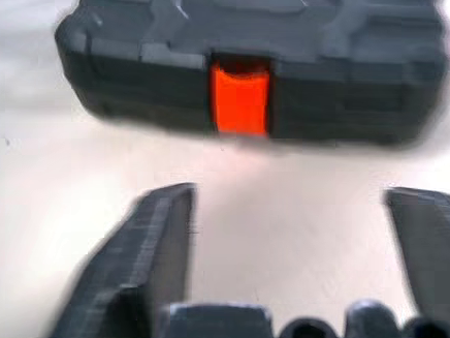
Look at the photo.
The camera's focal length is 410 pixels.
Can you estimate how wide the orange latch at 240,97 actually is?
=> Around 0.029 m
